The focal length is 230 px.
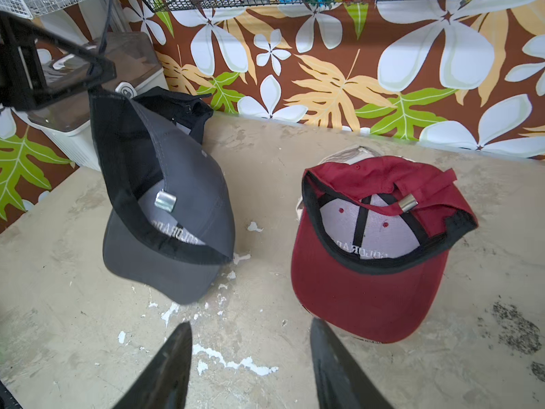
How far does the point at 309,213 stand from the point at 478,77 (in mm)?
433

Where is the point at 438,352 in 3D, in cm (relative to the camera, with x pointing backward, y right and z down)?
(-31.9, 21.1, 17.7)

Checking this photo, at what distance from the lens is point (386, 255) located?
1.143 ft

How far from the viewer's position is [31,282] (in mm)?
400

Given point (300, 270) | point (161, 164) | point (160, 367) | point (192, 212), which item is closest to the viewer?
point (160, 367)

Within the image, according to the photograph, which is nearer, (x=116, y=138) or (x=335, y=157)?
(x=116, y=138)

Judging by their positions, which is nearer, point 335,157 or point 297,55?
point 335,157

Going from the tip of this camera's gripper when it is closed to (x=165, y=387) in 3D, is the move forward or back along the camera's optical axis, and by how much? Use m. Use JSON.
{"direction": "back", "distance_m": 0.030}

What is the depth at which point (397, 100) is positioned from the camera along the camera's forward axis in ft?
1.813

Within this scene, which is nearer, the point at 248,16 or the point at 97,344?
the point at 97,344

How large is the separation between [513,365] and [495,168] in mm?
347

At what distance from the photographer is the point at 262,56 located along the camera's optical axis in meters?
0.589

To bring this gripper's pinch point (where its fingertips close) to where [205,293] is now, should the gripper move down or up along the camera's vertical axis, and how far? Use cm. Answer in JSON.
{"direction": "down", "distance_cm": 8.1}

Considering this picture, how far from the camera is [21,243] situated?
18.00 inches

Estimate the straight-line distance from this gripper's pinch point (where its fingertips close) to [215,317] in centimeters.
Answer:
29.3

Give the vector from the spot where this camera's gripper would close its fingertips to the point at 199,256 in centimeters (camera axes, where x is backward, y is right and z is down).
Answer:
(-21.1, -9.1, 1.6)

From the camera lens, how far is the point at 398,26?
18.10 inches

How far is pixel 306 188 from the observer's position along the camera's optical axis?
1.093 ft

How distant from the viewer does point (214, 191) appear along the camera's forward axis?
0.942ft

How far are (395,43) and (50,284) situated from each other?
803mm

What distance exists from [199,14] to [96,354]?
0.717 meters

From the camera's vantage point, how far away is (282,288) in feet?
1.231

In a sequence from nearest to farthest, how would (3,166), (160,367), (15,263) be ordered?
(160,367)
(15,263)
(3,166)

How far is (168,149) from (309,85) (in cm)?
46.5

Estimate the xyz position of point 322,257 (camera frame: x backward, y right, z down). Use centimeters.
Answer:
(-32.9, 6.8, 6.9)

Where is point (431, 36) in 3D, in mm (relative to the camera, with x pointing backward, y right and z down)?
(-456, 290, -289)

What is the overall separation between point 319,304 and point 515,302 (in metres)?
0.271
